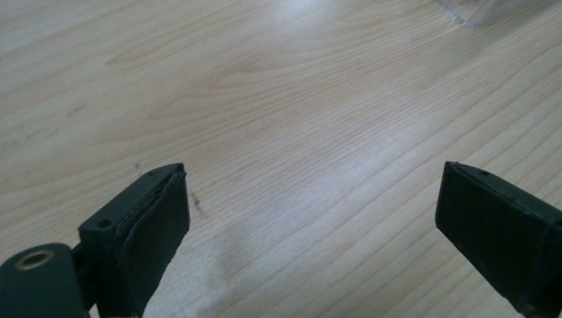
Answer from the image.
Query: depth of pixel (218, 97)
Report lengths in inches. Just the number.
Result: 7.1
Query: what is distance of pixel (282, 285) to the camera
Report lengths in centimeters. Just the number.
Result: 13.6
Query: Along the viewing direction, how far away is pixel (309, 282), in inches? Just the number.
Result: 5.4
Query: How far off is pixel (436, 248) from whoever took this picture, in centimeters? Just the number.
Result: 14.1
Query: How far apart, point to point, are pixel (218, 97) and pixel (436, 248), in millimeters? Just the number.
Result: 148
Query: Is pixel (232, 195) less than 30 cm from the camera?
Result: Yes
